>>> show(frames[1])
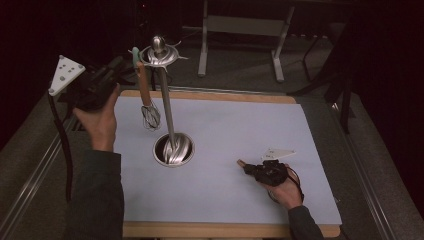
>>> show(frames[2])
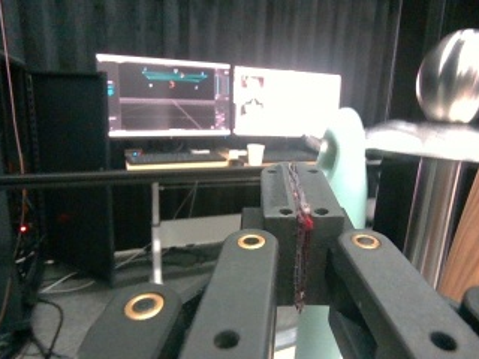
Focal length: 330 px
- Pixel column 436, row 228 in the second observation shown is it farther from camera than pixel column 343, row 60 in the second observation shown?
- no
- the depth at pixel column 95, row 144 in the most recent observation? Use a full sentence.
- Along the camera's viewing axis, pixel column 95, row 144 in the most recent observation is 1.45m out.
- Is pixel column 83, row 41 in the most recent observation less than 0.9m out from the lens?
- no
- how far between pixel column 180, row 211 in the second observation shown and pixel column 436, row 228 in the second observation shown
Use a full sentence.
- A string stretched from pixel column 180, row 211 in the second observation shown to pixel column 436, row 228 in the second observation shown would measure 1.89m.
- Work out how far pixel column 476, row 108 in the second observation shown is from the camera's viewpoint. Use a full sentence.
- Seen from the camera, pixel column 476, row 108 in the second observation shown lies at a depth of 0.12m.
